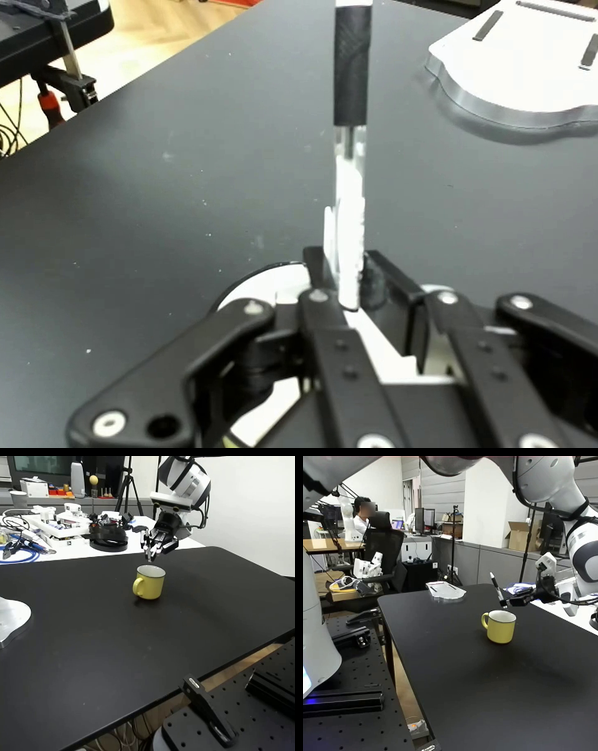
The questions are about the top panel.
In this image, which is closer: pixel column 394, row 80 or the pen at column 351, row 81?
Going with the pen at column 351, row 81.
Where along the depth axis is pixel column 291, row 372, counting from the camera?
Depth: 12.6 cm.
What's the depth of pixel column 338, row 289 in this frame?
Around 15.2 cm.
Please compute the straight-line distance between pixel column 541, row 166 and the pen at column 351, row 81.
Roughly 35.2 cm in a straight line.
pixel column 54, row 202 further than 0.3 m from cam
Yes
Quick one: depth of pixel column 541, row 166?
About 42.4 cm from the camera.
